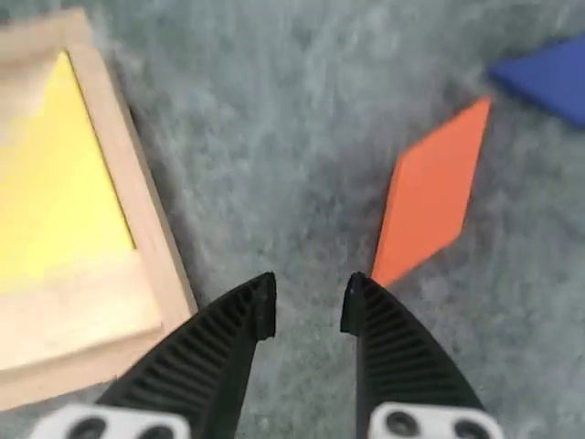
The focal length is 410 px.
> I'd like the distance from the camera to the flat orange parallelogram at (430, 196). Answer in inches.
About 5.5 inches
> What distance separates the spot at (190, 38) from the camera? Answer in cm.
About 13.7 centimeters
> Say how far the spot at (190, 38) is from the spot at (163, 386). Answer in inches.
About 4.3 inches
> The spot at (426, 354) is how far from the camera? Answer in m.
About 0.093 meters
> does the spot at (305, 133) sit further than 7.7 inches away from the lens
No
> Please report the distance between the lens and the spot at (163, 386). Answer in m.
About 0.082 meters
